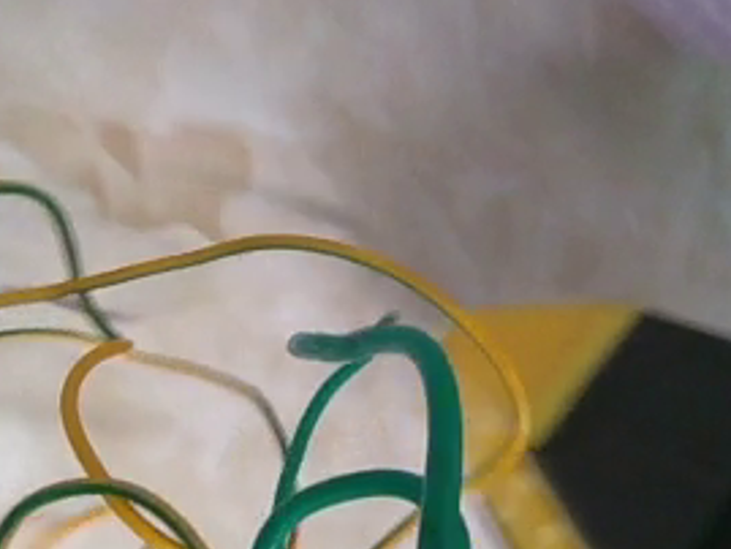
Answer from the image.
In this image, the depth of the spot at pixel (4, 501) is roughly 8.7 in.
In this image, the depth of the spot at pixel (191, 218) is roughly 9.4 in.
In this image, the depth of the spot at pixel (370, 20) is roughly 10.2 in.
In this image, the depth of the spot at pixel (199, 284) is roughly 9.5 in.
In this image, the depth of the spot at pixel (20, 338) is roughly 8.5 in.
In this image, the depth of the spot at pixel (574, 373) is roughly 7.6 in.
Measured point to point, the spot at pixel (191, 218) and the spot at pixel (370, 20) are 2.7 in apart.
Measured from the camera, the spot at pixel (612, 158) is 13.3 in away.
